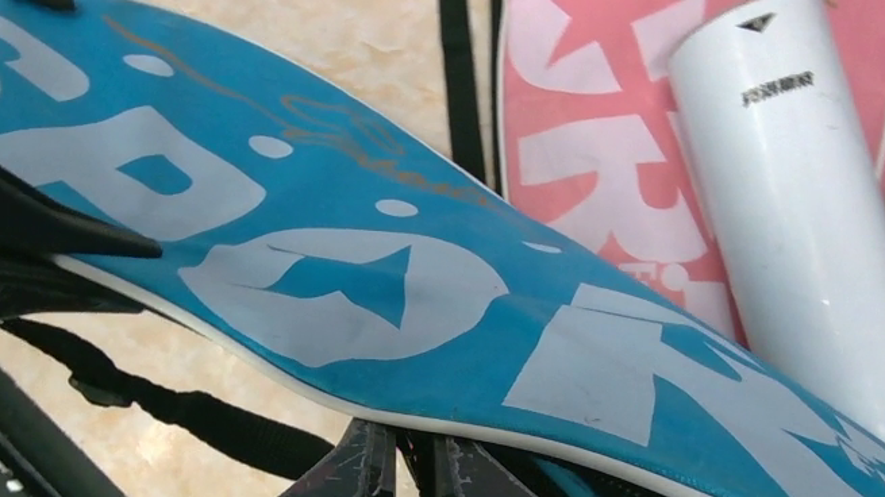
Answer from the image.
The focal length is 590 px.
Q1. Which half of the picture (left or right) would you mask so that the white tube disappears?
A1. right

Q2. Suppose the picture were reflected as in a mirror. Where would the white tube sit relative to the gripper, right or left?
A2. left

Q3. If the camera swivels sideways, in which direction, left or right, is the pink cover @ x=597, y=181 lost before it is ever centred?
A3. left

